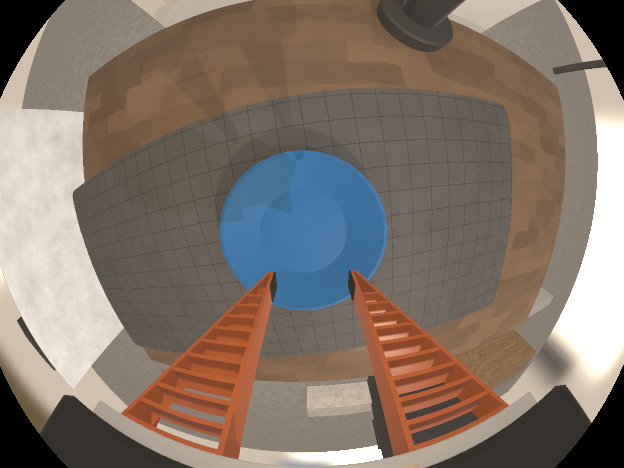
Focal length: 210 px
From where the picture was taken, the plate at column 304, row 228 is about 202 millimeters away.
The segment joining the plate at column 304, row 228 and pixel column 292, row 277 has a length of 55 millimeters.
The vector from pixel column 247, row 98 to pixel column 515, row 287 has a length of 498 millimeters.
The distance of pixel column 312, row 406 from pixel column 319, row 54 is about 1949 millimeters.
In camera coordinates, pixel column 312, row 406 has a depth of 1307 millimeters.
